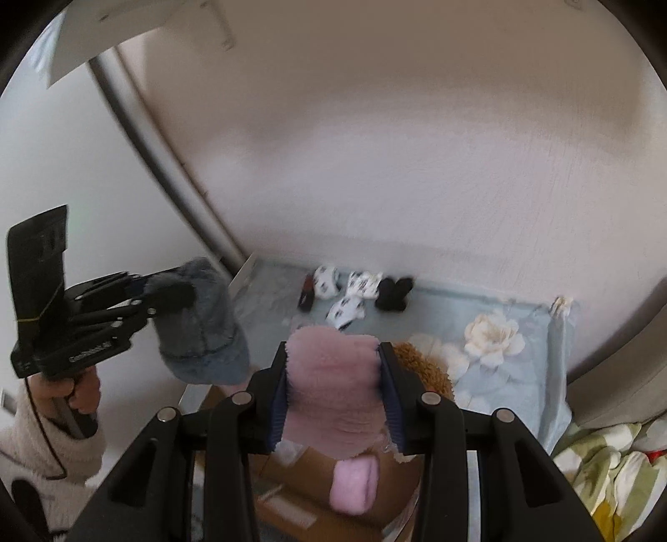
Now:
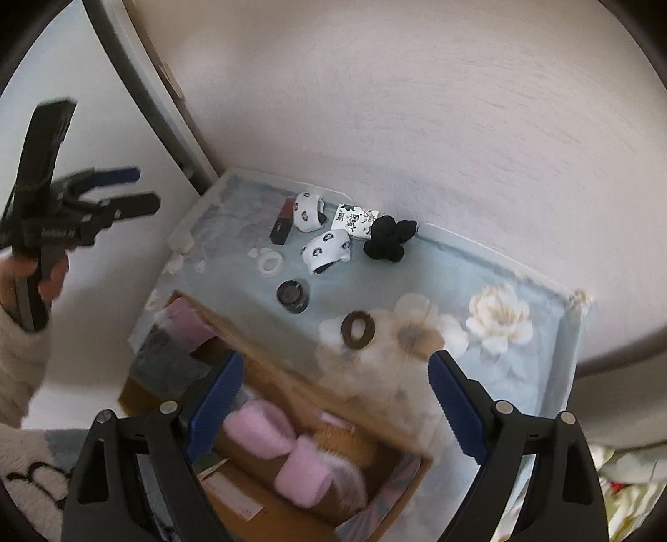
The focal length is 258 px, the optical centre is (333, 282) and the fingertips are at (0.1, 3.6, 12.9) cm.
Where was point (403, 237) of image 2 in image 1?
[404, 291]
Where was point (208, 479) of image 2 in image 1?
[268, 500]
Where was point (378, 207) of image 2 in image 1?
[382, 270]
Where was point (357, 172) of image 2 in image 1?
[361, 246]
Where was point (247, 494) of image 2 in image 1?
[304, 509]
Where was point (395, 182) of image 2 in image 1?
[392, 250]
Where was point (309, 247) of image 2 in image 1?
[331, 311]
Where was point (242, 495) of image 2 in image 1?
[300, 510]
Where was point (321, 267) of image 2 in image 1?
[343, 325]
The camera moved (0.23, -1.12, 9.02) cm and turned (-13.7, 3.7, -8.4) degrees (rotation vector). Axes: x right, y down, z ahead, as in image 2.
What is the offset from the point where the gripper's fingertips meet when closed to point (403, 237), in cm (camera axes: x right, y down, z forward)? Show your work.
In image 1: (404, 291)
Lens distortion: too large to triangulate
Depth ≈ 32.0 cm
Right of the camera ≈ 9.1 cm
Down from the camera ≈ -5.9 cm
From the fingertips = (right, down, depth) - fingertips = (9.1, -5.9, 32.0) - (0.1, 3.6, 12.9) = (9.0, -9.5, 19.1) cm
Between the fingers? no
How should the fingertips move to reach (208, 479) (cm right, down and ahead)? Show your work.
In image 1: (268, 500)
Lens distortion: large, but it mostly cancels out here
With the camera's turn undone = (268, 500) rotated by (13.7, -3.7, 8.4) degrees = (237, 403)
Shift in y = 403 - 479 = -76 px
Pixels from centre = 403 - 282 = 121 px
Depth = (focal length * move down - pixels from centre * move ahead) / shift = (258 * (-1.12) - 121 * 9.02) / (-76) = (-288.96 - 1091.42) / (-76) = -1380.38 / (-76) = 18.2 cm
Right of the camera ≈ -12.8 cm
Down from the camera ≈ 20.1 cm
From the fingertips = (right, down, depth) - fingertips = (-12.8, 20.1, 18.2) - (0.1, 3.6, 12.9) = (-12.9, 16.5, 5.3) cm
Between the fingers? no
